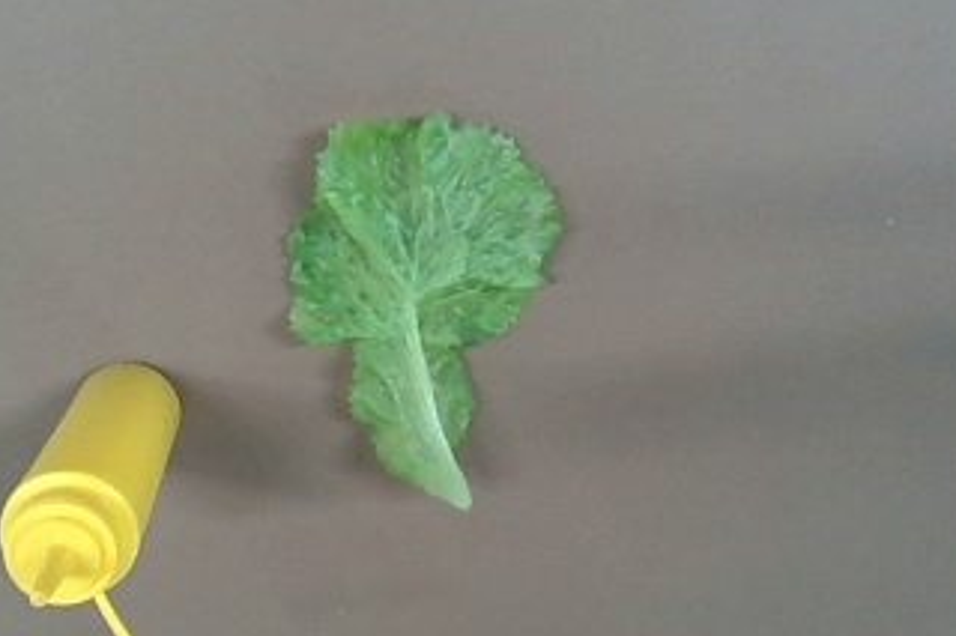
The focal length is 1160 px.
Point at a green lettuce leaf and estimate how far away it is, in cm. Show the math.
Pixel: (425, 231)
Endpoints: (362, 420), (463, 123)
Span in pixels = √((463 - 362)² + (420 - 123)²) = 314 px
Physical span ≈ 14.0 cm
Distance from the camera = focal length × physical span / span in pixels = 1160 × 14.0 / 314 = 51.7 cm
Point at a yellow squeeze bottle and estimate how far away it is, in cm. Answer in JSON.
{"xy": [73, 515], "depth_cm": 38.3}
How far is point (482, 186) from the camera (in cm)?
50.2
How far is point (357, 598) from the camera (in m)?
0.563
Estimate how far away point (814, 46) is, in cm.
50.5
